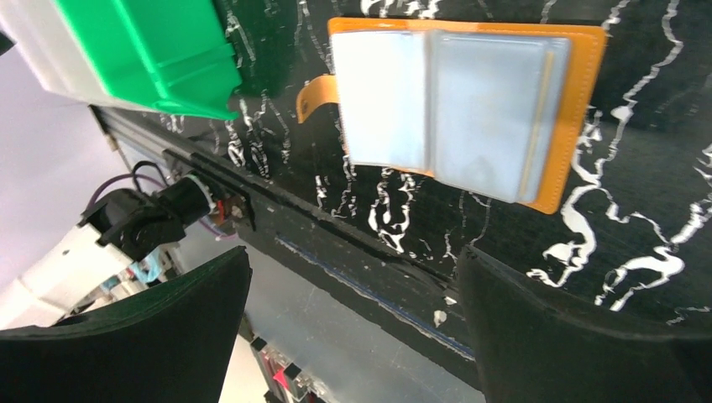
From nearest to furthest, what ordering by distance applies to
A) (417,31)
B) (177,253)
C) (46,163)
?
(417,31), (46,163), (177,253)

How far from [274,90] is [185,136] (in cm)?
23.8

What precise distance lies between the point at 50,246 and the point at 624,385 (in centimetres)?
87.8

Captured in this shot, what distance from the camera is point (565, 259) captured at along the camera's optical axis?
0.774ft

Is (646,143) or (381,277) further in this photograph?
(381,277)

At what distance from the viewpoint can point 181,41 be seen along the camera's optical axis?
285 mm

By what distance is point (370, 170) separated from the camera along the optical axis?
305mm

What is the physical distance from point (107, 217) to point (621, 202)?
0.505 meters

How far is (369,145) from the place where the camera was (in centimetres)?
26.5

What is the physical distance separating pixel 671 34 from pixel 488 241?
158mm

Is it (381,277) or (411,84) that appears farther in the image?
(381,277)

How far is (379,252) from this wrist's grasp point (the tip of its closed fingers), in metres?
0.219

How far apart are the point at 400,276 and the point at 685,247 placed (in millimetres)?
225

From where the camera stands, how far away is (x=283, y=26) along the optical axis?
0.901 ft

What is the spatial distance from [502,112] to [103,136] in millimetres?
752

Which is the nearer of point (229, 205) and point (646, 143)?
point (646, 143)

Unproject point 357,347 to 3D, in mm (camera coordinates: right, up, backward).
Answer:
(1, -205, -525)

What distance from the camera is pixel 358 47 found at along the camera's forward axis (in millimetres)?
228

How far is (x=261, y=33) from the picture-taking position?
0.293 m

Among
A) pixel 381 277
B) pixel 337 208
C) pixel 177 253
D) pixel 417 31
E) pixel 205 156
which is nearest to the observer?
pixel 417 31

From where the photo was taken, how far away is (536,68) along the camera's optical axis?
174mm

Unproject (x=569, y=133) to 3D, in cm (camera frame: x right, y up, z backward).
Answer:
(11.0, 3.7, -18.7)

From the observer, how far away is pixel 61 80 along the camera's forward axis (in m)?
0.425

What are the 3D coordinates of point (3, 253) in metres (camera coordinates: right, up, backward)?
(-0.608, -0.082, -0.621)

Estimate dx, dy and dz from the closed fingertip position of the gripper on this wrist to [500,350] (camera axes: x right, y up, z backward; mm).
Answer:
(43, -22, 46)

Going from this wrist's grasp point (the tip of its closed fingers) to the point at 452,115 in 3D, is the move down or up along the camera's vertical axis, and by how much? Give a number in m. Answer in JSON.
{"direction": "up", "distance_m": 0.072}

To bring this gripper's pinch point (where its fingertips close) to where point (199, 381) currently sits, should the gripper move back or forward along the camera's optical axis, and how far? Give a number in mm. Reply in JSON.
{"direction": "back", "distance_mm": 49}
